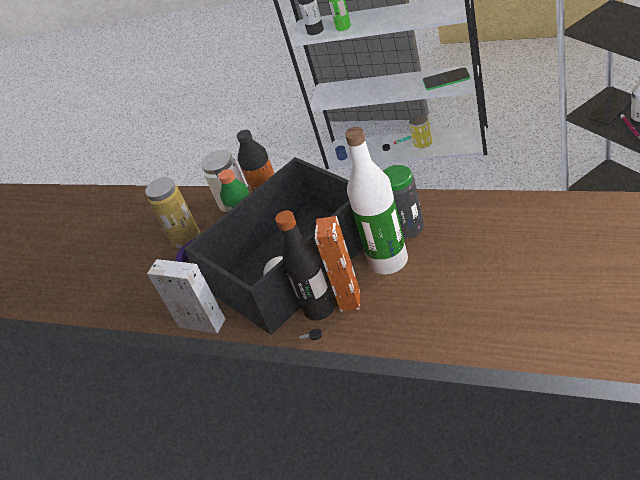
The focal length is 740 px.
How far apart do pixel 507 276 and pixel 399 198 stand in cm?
23.6

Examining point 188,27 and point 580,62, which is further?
point 188,27

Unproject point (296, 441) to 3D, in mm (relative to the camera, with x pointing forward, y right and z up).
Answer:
(894, -28, -244)

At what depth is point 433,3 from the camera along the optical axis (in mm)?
2493

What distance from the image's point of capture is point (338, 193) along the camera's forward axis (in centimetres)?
145.1

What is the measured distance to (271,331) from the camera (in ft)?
4.377

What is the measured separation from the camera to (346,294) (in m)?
1.302

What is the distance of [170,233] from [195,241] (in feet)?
0.548

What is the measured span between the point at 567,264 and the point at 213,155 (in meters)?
0.749

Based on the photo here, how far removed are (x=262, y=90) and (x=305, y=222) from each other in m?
2.055

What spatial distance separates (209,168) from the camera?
1539 millimetres

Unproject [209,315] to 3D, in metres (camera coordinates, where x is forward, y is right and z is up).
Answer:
(1.342, -0.201, -0.137)

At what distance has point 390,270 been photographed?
1367 millimetres

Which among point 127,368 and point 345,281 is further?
point 345,281

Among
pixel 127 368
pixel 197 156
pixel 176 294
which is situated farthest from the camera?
pixel 197 156

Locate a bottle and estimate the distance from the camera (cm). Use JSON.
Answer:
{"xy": [253, 160], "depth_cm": 151.3}

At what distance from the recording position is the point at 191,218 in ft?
5.068

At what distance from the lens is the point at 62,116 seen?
12.356ft
